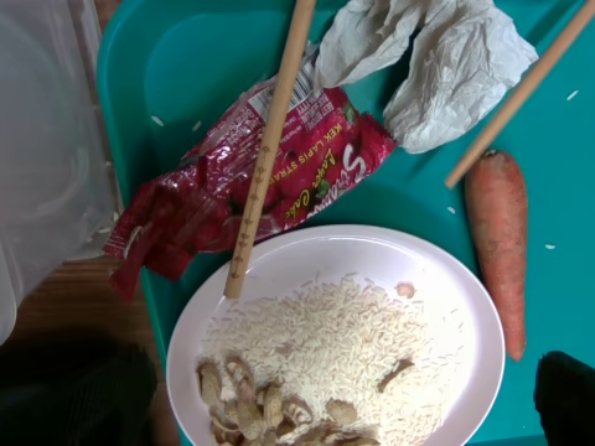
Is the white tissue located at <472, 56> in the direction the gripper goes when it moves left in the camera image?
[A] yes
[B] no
[B] no
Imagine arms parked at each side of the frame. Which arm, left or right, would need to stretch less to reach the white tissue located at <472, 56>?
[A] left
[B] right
[B] right
